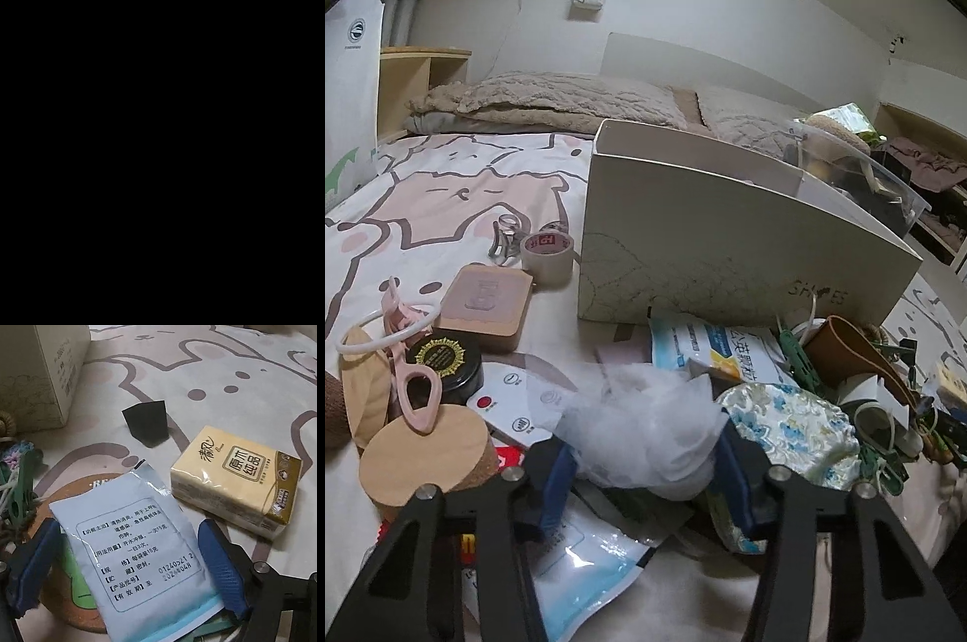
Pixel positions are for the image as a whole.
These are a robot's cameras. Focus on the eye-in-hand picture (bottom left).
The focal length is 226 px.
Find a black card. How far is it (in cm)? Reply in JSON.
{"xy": [147, 424], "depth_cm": 17.0}
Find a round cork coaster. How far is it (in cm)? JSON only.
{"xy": [70, 607], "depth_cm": 9.2}
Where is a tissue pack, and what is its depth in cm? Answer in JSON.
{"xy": [238, 479], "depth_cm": 11.1}
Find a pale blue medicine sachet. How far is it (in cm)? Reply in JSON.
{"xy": [139, 559], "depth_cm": 9.7}
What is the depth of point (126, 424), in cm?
19.3
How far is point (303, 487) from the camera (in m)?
0.128
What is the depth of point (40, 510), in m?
0.131
